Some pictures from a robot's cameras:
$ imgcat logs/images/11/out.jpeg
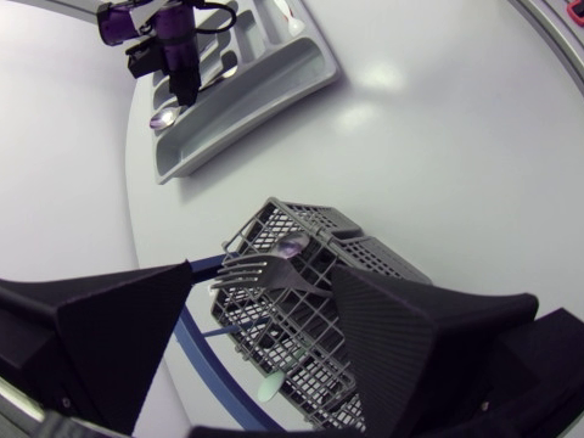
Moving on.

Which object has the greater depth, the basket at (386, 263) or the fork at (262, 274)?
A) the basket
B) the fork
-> A) the basket
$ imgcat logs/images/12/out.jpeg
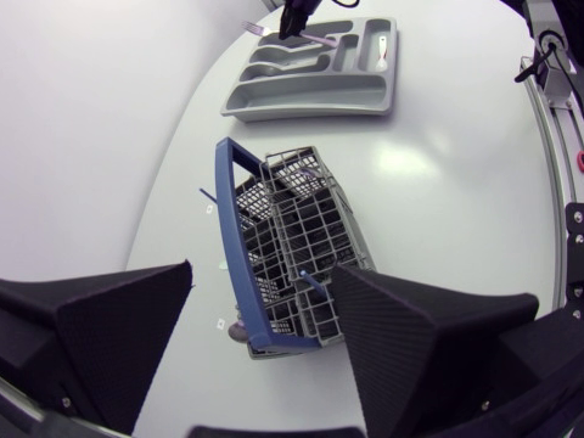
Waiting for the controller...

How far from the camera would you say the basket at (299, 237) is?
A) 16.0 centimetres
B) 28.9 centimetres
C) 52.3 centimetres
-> B) 28.9 centimetres
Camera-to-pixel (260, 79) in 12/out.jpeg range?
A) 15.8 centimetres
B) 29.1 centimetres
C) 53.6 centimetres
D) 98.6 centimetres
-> C) 53.6 centimetres
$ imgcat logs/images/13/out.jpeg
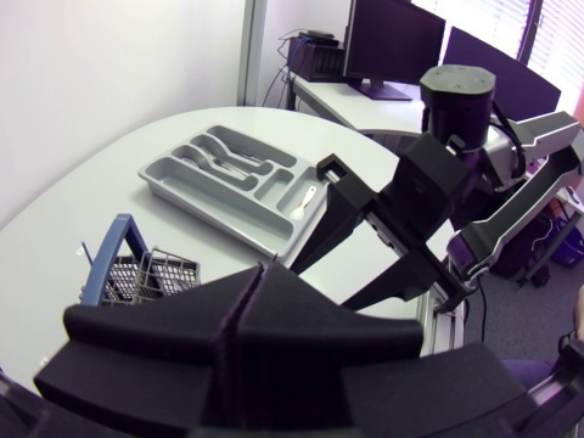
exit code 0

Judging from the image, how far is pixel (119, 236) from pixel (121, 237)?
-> 0.2 centimetres
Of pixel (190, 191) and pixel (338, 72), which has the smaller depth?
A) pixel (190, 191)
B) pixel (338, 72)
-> A) pixel (190, 191)
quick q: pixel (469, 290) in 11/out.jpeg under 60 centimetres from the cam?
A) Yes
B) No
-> A) Yes
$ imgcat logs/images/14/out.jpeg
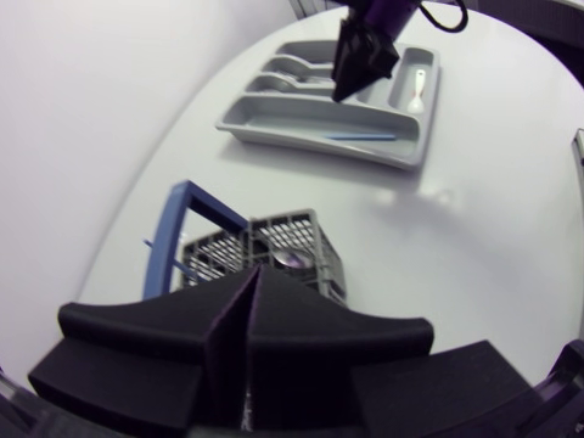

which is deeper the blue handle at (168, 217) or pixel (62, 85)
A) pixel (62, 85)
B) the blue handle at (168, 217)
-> A) pixel (62, 85)
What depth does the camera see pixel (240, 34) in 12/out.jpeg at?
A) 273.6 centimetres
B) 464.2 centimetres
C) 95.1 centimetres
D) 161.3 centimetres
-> C) 95.1 centimetres
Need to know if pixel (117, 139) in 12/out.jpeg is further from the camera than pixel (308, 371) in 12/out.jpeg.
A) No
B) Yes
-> B) Yes
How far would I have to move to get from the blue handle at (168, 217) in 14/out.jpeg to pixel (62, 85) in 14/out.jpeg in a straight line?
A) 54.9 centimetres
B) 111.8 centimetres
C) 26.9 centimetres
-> A) 54.9 centimetres
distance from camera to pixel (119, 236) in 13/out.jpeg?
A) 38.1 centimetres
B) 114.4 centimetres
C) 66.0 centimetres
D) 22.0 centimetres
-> D) 22.0 centimetres
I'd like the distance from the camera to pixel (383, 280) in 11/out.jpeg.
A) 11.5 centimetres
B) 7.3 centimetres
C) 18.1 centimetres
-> B) 7.3 centimetres
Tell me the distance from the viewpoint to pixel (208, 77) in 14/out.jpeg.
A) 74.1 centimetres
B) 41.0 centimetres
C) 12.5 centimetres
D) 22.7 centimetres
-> A) 74.1 centimetres
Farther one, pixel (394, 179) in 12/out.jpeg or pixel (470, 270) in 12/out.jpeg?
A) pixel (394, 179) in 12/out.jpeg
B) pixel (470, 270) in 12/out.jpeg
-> A) pixel (394, 179) in 12/out.jpeg
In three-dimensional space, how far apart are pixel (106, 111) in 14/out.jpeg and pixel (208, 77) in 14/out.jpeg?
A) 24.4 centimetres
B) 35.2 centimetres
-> B) 35.2 centimetres
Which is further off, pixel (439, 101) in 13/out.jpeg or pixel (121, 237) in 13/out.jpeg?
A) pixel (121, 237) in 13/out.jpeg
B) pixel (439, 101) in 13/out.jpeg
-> A) pixel (121, 237) in 13/out.jpeg
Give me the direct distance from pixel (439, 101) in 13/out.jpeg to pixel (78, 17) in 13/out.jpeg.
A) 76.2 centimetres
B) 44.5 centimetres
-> A) 76.2 centimetres
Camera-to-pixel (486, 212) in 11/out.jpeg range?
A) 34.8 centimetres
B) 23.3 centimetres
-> B) 23.3 centimetres
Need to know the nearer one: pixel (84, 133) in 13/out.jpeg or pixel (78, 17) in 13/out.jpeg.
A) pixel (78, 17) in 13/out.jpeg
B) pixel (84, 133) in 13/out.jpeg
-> A) pixel (78, 17) in 13/out.jpeg
